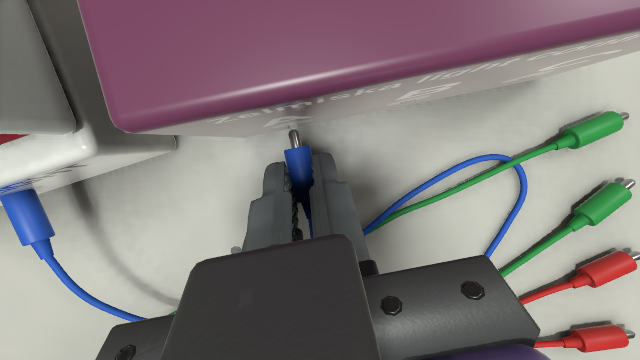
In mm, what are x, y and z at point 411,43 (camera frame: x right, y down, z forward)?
(22, -33, 72)

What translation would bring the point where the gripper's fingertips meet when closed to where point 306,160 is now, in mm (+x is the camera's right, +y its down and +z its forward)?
(2, -10, -8)

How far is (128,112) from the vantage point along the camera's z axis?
74 millimetres

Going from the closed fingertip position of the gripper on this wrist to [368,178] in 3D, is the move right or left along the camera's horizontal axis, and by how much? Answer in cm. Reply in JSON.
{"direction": "right", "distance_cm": 4.1}

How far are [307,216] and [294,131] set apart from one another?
45 mm

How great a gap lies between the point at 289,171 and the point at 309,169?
11 millimetres

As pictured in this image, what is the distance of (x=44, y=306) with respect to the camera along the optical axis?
0.691 feet

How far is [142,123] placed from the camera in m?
0.076

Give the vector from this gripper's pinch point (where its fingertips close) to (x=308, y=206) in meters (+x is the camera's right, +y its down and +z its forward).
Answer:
(0.003, 0.014, -0.003)

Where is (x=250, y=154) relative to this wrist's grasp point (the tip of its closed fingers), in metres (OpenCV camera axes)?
(-0.037, -0.017, 0.037)

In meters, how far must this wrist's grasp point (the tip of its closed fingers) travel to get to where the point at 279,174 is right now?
0.021

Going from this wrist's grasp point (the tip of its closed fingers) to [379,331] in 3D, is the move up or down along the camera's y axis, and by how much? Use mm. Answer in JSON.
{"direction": "down", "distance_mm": 31}

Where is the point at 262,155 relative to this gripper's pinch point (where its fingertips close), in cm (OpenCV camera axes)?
(-2.9, -1.6, 3.7)

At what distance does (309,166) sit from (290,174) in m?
0.011

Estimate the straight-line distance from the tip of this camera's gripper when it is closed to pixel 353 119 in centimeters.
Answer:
6.0

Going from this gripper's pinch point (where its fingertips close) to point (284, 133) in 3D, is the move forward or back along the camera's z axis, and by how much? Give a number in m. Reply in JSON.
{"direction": "forward", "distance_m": 0.035}

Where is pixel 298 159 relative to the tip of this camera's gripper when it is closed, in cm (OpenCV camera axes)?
(-0.2, -1.0, -1.0)

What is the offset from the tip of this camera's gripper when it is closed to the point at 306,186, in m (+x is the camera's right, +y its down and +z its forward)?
(0.002, 0.003, -0.008)

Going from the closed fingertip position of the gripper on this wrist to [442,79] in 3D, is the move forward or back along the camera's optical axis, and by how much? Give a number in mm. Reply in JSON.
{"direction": "back", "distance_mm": 65}

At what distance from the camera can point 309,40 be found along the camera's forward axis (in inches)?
2.82
